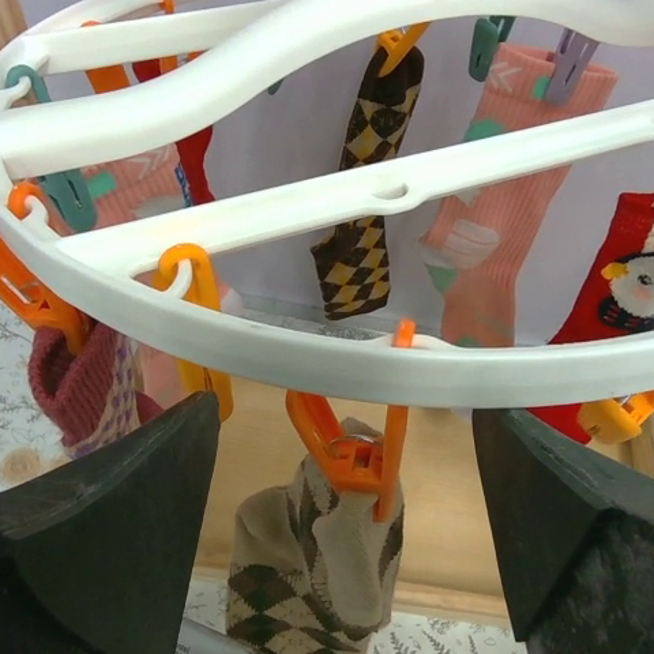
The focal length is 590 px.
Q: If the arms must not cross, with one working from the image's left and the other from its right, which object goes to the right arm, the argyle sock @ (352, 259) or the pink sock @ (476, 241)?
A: the pink sock
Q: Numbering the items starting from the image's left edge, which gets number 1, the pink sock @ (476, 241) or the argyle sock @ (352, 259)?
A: the argyle sock
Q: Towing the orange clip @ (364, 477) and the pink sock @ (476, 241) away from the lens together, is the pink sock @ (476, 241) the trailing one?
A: no
